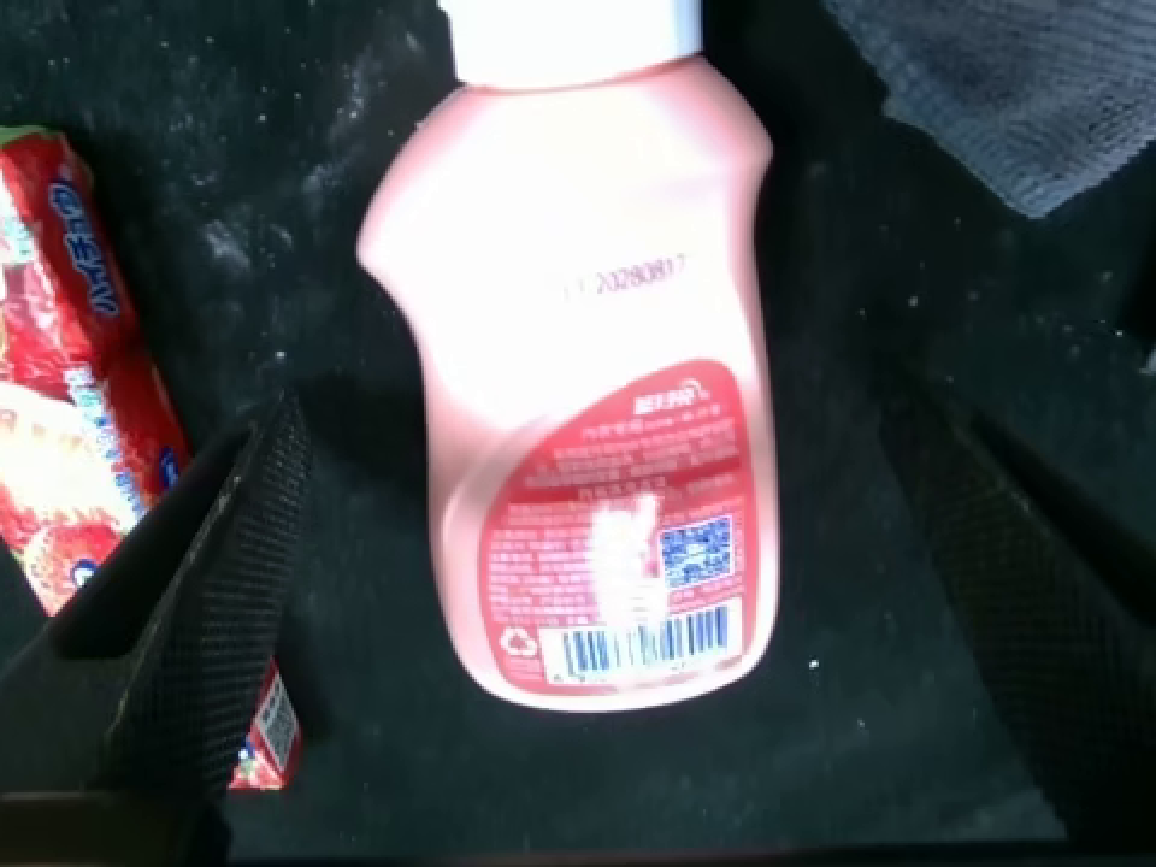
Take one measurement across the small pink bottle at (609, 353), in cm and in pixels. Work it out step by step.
Real size ≈ 4.4 cm
Endpoints: (422, 357), (764, 350)
Size in pixels = sqrt((764 - 422)^2 + (357 - 350)^2) = 342 px
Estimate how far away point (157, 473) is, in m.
0.121
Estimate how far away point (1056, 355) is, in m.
0.129
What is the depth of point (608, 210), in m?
0.089
